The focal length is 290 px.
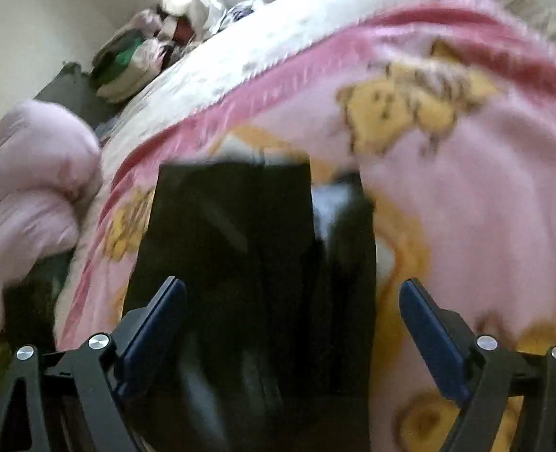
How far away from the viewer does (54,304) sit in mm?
658

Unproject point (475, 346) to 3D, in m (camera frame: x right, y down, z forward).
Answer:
(0.055, 0.035, 0.064)

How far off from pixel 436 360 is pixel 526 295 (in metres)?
0.133

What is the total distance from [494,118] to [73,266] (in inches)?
39.41

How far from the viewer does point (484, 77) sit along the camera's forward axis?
245 mm

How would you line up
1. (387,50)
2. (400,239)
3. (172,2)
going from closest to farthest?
(400,239) < (387,50) < (172,2)

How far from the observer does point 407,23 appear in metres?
0.388

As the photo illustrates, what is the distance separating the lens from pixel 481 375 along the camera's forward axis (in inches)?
2.14

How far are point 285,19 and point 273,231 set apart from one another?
0.974 metres

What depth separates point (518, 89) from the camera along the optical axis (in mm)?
209

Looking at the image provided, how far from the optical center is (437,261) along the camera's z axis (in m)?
0.199

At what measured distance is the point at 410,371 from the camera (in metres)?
0.172

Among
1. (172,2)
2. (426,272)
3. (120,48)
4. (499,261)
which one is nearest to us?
(499,261)

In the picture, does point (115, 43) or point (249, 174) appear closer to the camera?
point (249, 174)

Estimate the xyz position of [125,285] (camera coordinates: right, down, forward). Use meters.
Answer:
(-0.260, 0.105, 0.446)

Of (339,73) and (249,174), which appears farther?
(339,73)

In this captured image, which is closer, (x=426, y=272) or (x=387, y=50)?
(x=426, y=272)

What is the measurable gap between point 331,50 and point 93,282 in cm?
67.6

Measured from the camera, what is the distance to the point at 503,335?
0.141 m

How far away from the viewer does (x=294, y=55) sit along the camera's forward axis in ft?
1.832

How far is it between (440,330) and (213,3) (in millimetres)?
2724

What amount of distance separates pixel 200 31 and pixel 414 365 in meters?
2.609

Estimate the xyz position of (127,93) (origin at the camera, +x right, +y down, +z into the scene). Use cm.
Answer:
(-109.1, -91.4, 174.2)
